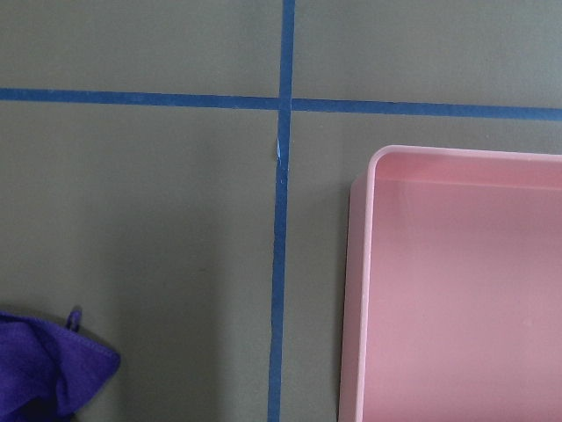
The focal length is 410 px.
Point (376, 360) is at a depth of 336 mm.
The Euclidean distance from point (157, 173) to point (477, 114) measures 270 mm.
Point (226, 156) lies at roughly 336 mm from the camera.
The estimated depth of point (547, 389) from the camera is 338 mm.
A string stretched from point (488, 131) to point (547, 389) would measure 221 mm.
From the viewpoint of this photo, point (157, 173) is 335 mm away.
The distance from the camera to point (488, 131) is 339 mm.
